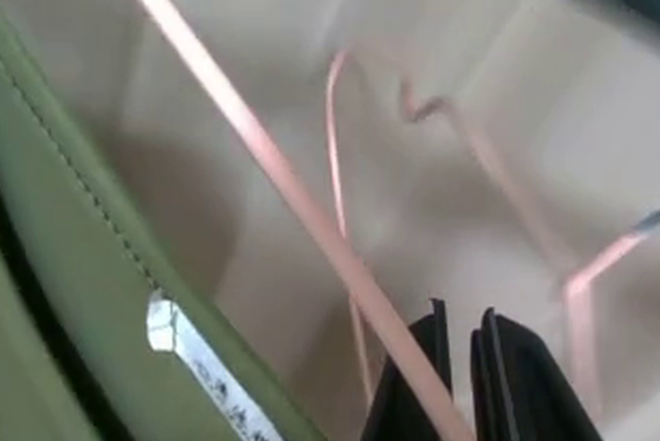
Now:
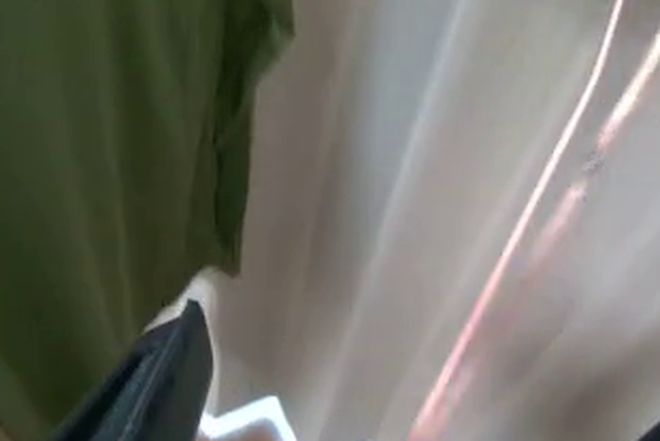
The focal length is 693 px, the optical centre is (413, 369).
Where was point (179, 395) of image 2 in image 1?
on the gripper
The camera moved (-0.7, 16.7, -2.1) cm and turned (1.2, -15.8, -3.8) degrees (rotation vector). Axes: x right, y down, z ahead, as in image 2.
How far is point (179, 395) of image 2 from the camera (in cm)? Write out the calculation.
Same point in image 1: it moves with the camera, so can't triangulate
Depth ≈ 15.2 cm
